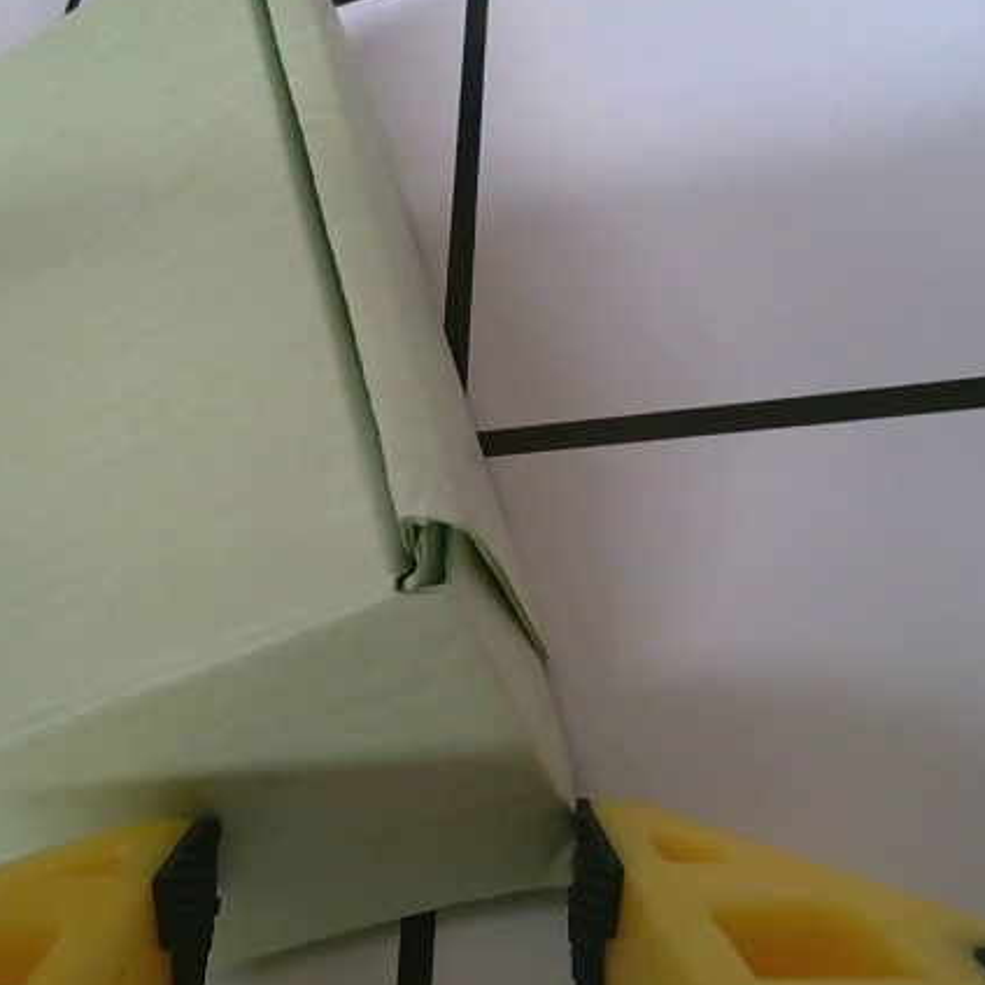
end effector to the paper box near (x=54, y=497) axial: 2cm
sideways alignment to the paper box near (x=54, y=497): Left 4cm
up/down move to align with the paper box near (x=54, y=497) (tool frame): Up 3cm
